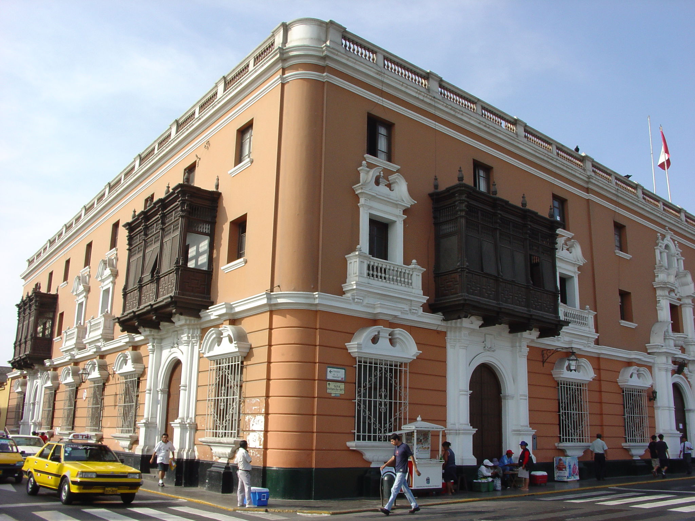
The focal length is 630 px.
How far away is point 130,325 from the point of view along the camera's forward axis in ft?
72.0

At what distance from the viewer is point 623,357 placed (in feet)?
80.2

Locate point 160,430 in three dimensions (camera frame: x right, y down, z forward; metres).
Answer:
(-6.13, 5.58, 20.47)

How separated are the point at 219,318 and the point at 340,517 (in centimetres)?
727

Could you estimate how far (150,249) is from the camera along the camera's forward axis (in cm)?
2120

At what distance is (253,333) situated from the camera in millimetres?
16469

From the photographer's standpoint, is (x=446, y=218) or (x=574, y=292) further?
(x=574, y=292)

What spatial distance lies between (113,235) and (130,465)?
11.1m

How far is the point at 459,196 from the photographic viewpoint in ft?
60.1

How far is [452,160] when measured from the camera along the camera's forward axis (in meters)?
20.2

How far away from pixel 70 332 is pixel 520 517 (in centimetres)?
2435

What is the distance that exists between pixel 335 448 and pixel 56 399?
21.7 meters

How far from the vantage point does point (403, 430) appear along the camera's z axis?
1585 cm

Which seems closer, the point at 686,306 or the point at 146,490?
the point at 146,490

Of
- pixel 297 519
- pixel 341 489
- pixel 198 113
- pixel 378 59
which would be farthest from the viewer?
pixel 198 113

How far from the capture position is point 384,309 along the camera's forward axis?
16562 mm

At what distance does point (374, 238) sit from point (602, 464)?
1156 centimetres

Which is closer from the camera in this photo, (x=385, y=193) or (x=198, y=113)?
(x=385, y=193)

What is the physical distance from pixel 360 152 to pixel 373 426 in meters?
7.49

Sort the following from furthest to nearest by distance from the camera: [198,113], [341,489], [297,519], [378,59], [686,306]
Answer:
[686,306]
[198,113]
[378,59]
[341,489]
[297,519]

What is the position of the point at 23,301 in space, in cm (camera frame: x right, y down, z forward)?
(-1877, 235, 3625)

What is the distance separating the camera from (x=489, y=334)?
63.5 feet

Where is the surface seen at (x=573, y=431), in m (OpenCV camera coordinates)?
(7.86, 5.96, 21.75)
